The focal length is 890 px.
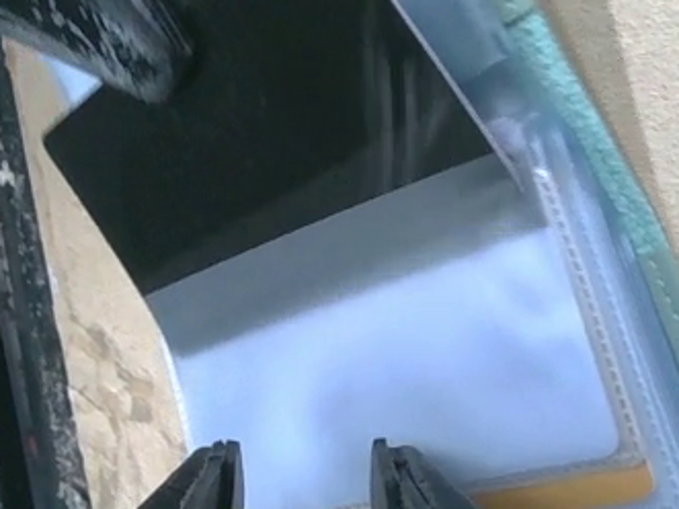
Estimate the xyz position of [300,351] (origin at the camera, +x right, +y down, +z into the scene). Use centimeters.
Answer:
(-0.7, 1.8, 16.6)

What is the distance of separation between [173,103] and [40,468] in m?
0.14

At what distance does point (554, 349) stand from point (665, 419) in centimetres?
1.9

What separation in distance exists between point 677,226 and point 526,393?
0.123 feet

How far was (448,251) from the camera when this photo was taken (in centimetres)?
14.4

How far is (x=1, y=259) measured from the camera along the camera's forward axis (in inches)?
9.75

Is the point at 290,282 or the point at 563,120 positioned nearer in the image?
the point at 563,120

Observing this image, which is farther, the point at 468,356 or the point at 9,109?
the point at 9,109

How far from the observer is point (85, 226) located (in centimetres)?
22.4

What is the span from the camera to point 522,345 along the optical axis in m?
0.14

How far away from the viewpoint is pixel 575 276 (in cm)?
13.6

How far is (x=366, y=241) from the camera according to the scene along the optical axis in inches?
5.90

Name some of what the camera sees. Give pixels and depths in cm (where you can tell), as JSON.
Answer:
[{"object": "clear sleeve", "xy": [421, 362]}, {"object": "sleeved tan-orange card", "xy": [503, 501]}, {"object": "dark card", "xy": [298, 95], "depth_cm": 14.1}]

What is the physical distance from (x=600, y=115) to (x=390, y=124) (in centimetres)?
3.8

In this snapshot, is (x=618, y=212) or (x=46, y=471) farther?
(x=46, y=471)

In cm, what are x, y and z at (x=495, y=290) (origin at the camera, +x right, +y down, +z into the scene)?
(2.5, 0.6, 14.2)

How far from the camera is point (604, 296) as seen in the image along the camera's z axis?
134 millimetres

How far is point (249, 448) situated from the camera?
0.17 m
